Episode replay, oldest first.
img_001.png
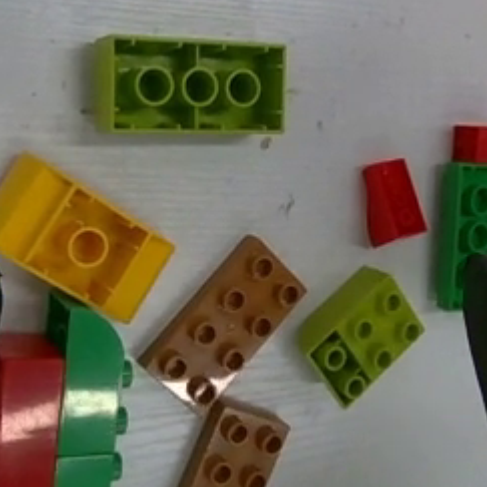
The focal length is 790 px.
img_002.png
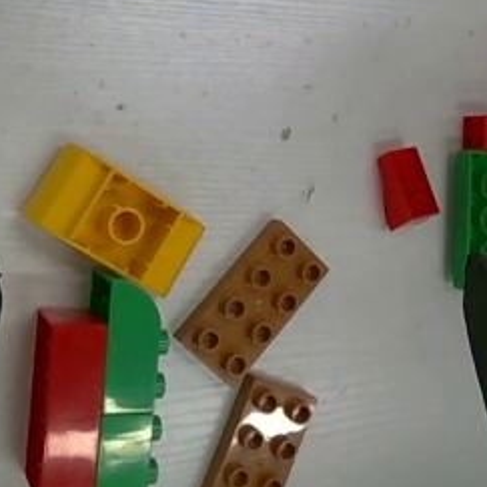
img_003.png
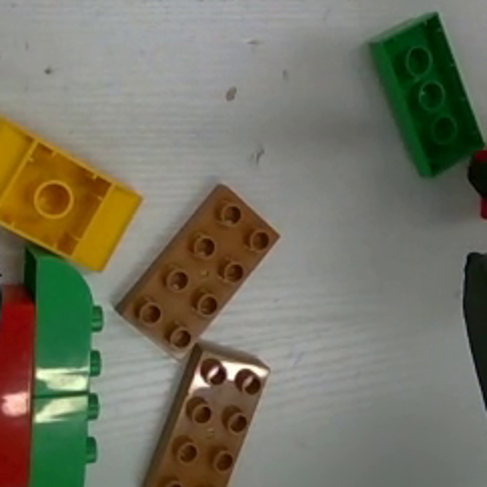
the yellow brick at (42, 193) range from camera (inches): 10.5
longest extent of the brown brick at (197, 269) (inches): 2.4
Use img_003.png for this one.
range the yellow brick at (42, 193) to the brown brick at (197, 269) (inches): 2.6
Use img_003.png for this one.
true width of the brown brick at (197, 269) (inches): 1.3
